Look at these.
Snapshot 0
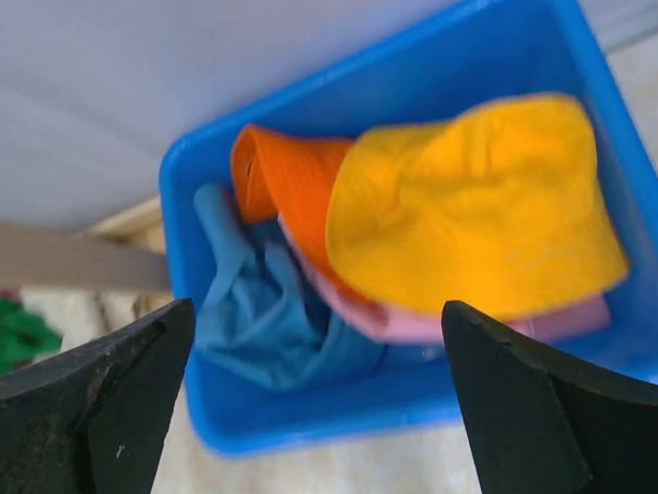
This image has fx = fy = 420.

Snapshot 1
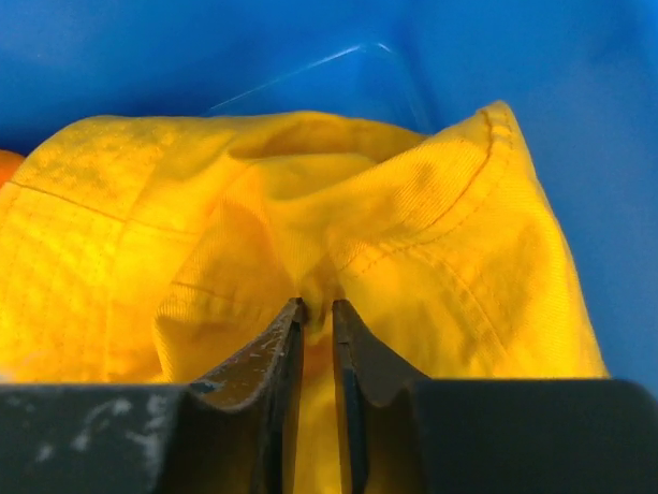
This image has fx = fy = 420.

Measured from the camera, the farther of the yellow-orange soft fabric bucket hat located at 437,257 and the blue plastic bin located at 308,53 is the blue plastic bin.
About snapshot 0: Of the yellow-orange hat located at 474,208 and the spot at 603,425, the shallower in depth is the spot at 603,425.
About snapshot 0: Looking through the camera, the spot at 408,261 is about 32.2 centimeters away.
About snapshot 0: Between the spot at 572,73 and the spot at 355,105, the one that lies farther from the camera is the spot at 355,105.
